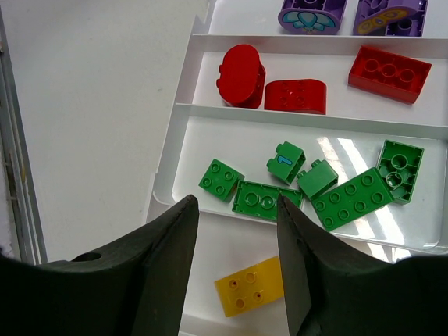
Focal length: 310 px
Tool tip moves 50 cm along its heading. Still short of the purple lego at (313, 8) afterwards?
a: Yes
b: No
-> b: No
Check whether the green lego brick at (364, 193) sits less than 30 cm away from the jaw tips.
a: No
b: Yes
-> b: Yes
What's the forward offset of the small green lego at (314, 181) from the fingertips along the tool axis?
a: 13.5 cm
b: 7.6 cm
c: 42.4 cm
d: 23.9 cm
-> b: 7.6 cm
For alignment with the purple lego at (313, 8), is a rightward move of the end effector required?
a: Yes
b: No
-> a: Yes
Does the end effector need a leftward or rightward shift to align with the small green lego at (314, 181)?
a: left
b: right
-> b: right
